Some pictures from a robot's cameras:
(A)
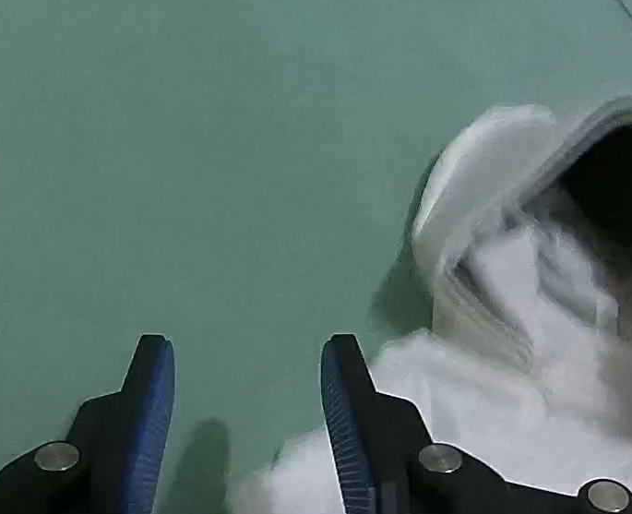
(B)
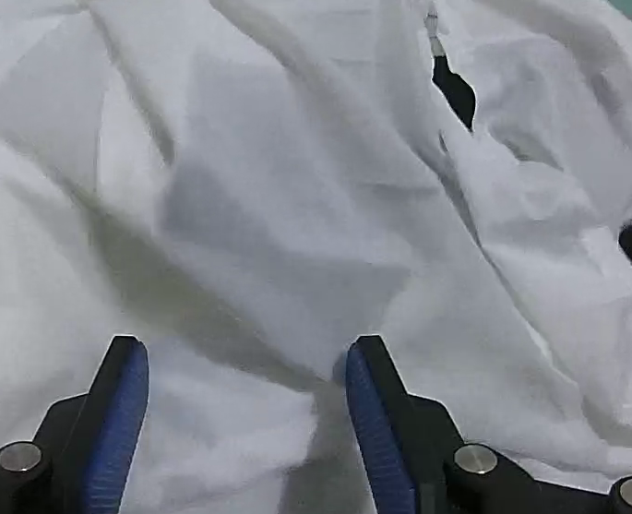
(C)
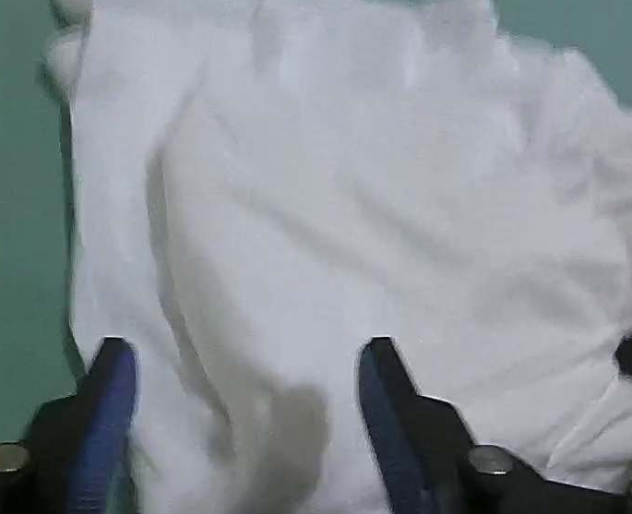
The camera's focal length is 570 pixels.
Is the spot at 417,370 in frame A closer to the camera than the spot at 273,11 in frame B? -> no
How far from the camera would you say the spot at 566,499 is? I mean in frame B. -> 3.0 inches
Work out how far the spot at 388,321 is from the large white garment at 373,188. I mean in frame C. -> 1.9 inches
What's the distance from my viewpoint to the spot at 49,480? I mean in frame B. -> 2.8 inches
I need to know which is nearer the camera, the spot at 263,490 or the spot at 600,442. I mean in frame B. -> the spot at 263,490
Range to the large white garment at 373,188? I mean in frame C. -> 8.0 inches
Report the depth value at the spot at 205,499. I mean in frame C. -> 5.8 inches
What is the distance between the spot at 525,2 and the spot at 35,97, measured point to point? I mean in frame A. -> 18.5 inches
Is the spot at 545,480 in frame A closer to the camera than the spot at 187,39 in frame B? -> no
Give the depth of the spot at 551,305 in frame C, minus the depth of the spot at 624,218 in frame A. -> -2.2 inches
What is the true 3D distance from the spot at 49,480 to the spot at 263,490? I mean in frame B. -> 2.2 inches
